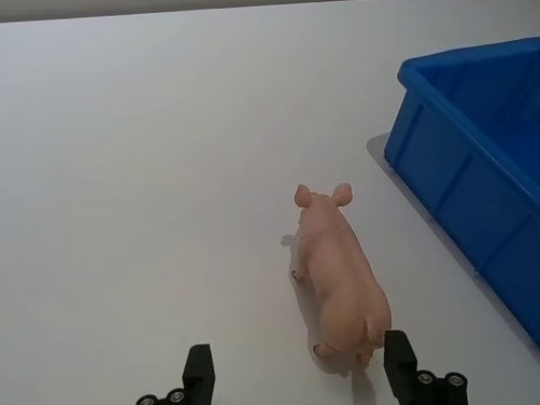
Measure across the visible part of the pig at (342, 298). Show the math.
Real size: about 9.1 cm
Edge pixels: (310, 190), (362, 365)
Size in pixels = sqrt((362 - 310)^2 + (365 - 190)^2) = 183 px
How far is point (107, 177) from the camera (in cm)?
25.9
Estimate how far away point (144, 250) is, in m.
0.232
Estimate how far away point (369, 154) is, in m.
0.312
